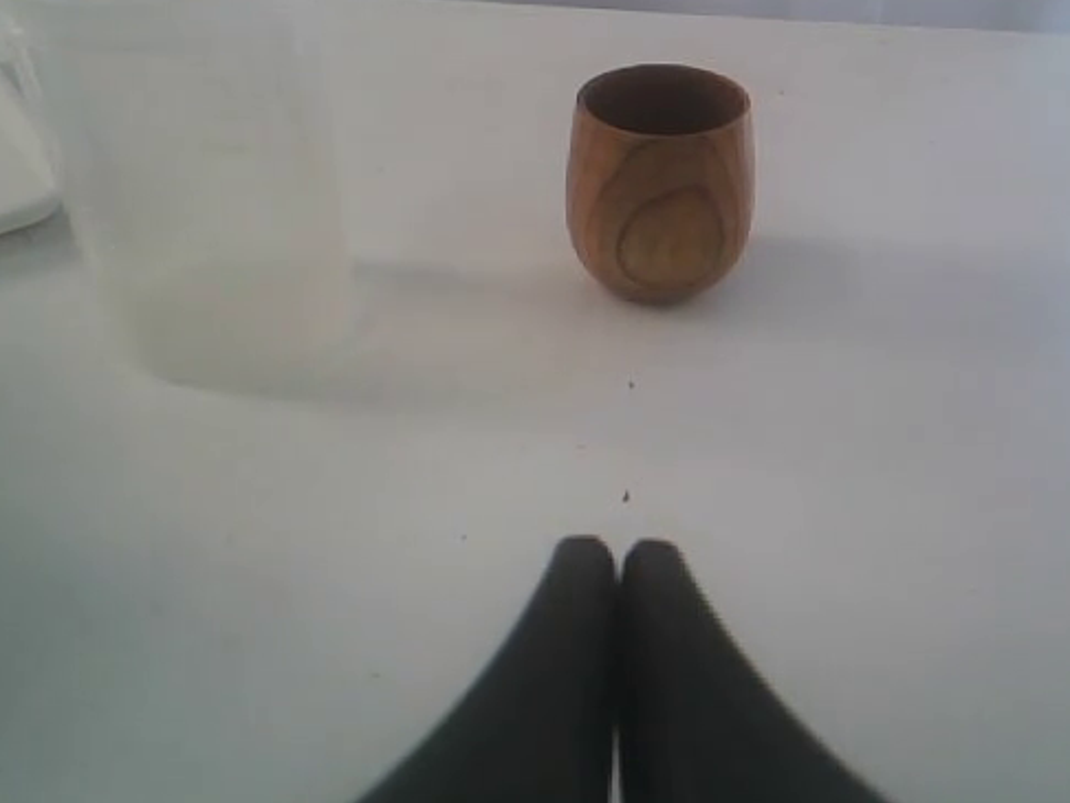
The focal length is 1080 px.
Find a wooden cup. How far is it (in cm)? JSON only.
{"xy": [654, 221], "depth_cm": 43.1}
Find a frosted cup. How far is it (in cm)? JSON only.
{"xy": [164, 23], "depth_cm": 32.3}
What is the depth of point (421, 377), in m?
0.433
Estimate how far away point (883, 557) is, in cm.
35.4
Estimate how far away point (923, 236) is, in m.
0.526
